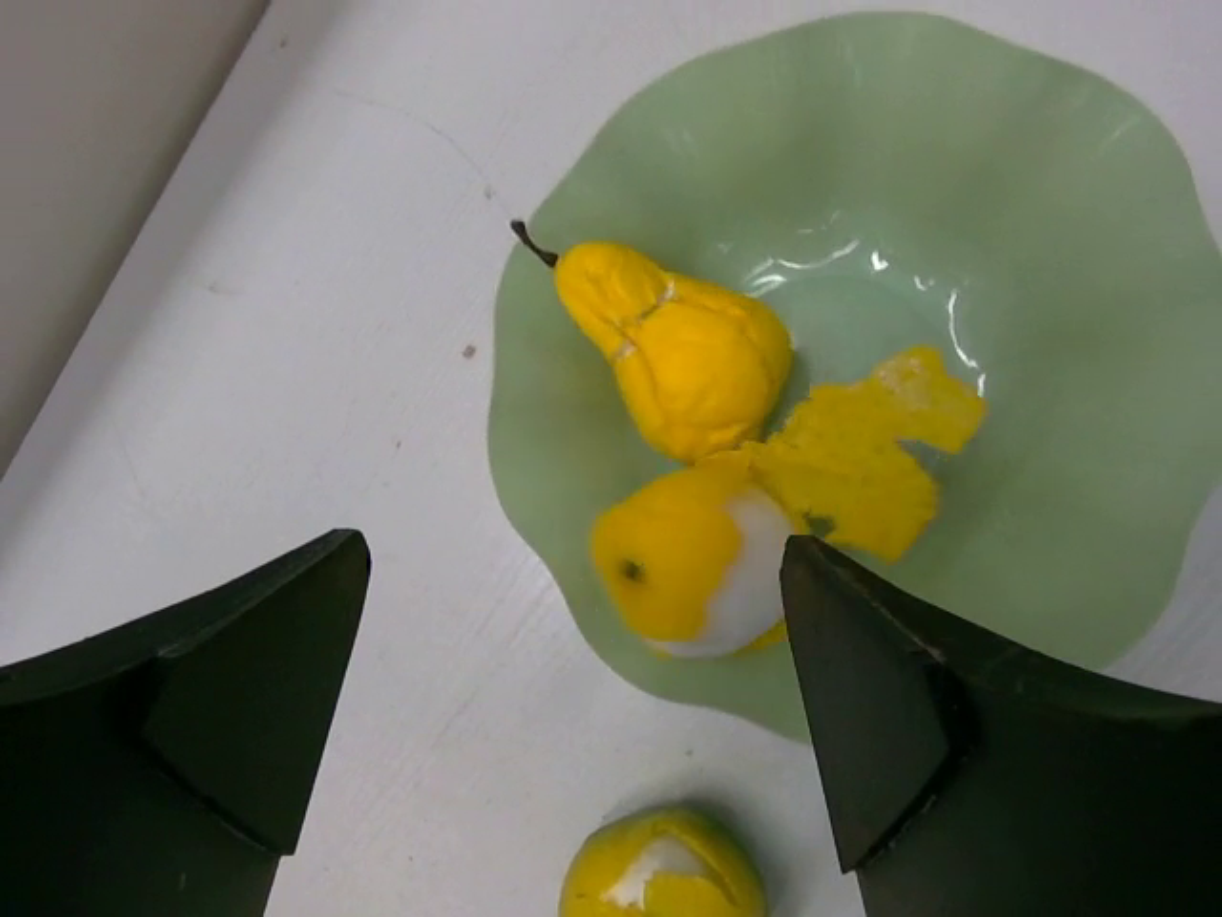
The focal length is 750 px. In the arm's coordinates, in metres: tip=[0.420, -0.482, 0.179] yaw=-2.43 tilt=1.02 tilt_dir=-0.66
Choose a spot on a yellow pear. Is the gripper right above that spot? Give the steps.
Yellow pear: pixel (682, 348)
Where the gripper would land: (640, 550)
Offset right in the image ≈ 0.005 m
Offset up in the image ≈ 0.063 m
Image right, in the arm's axes = (cos(yaw), sin(yaw)) = (cos(-2.43), sin(-2.43)) = (-0.757, -0.653)
Image up, in the arm's axes = (-sin(yaw), cos(yaw)) = (0.653, -0.757)
Move = offset right × image right + offset up × image up = 0.005 × (-0.757, -0.653) + 0.063 × (0.653, -0.757) = (0.037, -0.051) m
Target = tip + move = (0.420, -0.482) + (0.037, -0.051) = (0.457, -0.533) m
Length of the move = √(0.037² + (-0.051)²) = 0.063 m
Lined up (within 0.02 m)? 0.063 ≥ 0.02, so no
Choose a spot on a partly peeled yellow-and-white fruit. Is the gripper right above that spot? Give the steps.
Partly peeled yellow-and-white fruit: pixel (692, 558)
Where the gripper would land: (640, 550)
Offset right in the image ≈ 0.014 m
Offset up in the image ≈ -0.003 m
Image right, in the arm's axes = (cos(yaw), sin(yaw)) = (cos(-2.43), sin(-2.43)) = (-0.757, -0.653)
Image up, in the arm's axes = (-sin(yaw), cos(yaw)) = (0.653, -0.757)
Move = offset right × image right + offset up × image up = 0.014 × (-0.757, -0.653) + (-0.003) × (0.653, -0.757) = (-0.013, -0.007) m
Target = tip + move = (0.420, -0.482) + (-0.013, -0.007) = (0.407, -0.489) m
Length of the move = √((-0.013)² + (-0.007)²) = 0.015 m
Lined up (within 0.02 m)? 0.015 < 0.02, so yes
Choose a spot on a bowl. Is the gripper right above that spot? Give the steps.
Bowl: pixel (993, 230)
Where the gripper would land: (640, 550)
Offset right in the image ≈ 0.103 m
Offset up in the image ≈ 0.106 m
Image right, in the arm's axes = (cos(yaw), sin(yaw)) = (cos(-2.43), sin(-2.43)) = (-0.757, -0.653)
Image up, in the arm's axes = (-sin(yaw), cos(yaw)) = (0.653, -0.757)
Move = offset right × image right + offset up × image up = 0.103 × (-0.757, -0.653) + 0.106 × (0.653, -0.757) = (-0.009, -0.148) m
Target = tip + move = (0.420, -0.482) + (-0.009, -0.148) = (0.411, -0.630) m
Length of the move = √((-0.009)² + (-0.148)²) = 0.148 m
Lined up (within 0.02 m)? 0.148 ≥ 0.02, so no
